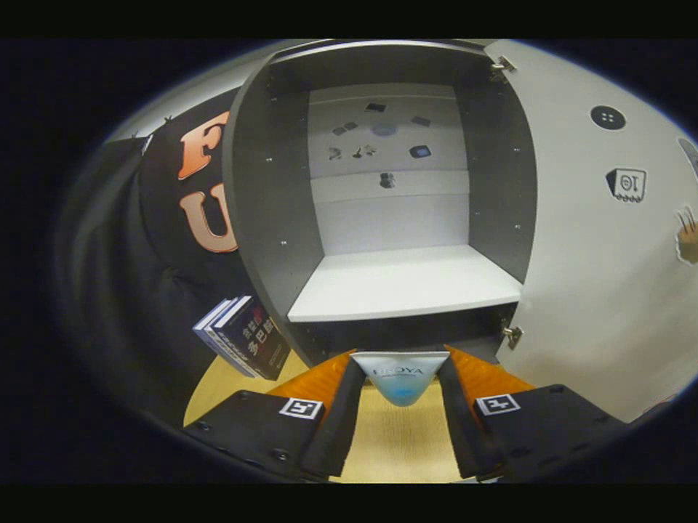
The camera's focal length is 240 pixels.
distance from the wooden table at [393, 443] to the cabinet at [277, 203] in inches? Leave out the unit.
21.2
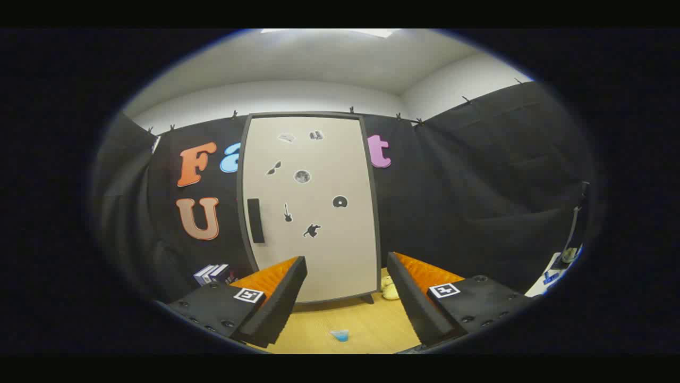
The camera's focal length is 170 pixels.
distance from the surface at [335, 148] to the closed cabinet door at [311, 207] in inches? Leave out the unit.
8.4
